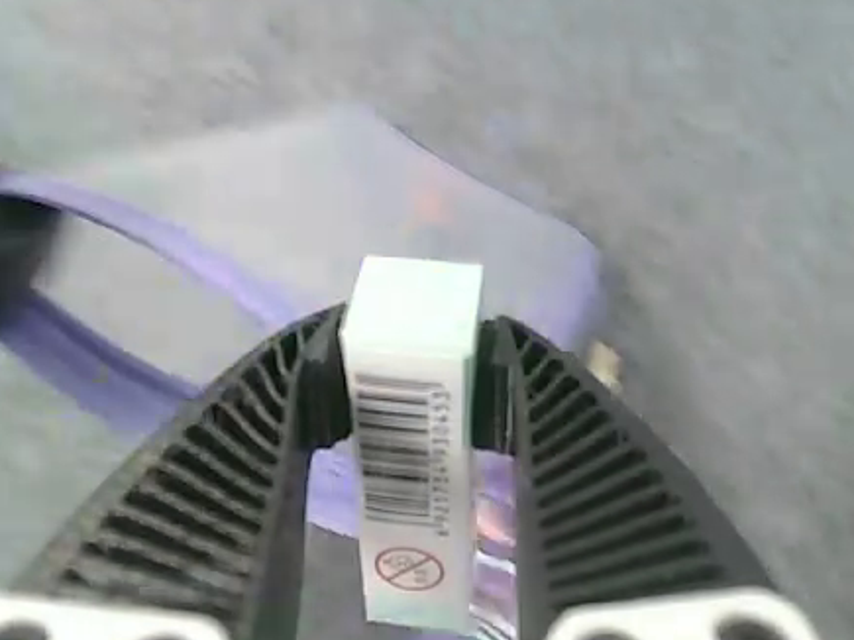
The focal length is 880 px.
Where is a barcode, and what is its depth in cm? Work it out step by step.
Pixel: (409, 478)
Edge pixels: (358, 451), (432, 451)
Span in pixels = 432 - 358 = 74 px
Actual span ~ 1.1 cm
Depth = focal length * actual span / span in pixels = 880 * 1.1 / 74 = 13.1 cm
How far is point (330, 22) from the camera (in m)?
0.441
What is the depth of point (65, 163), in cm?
40.2
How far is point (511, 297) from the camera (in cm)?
35.3
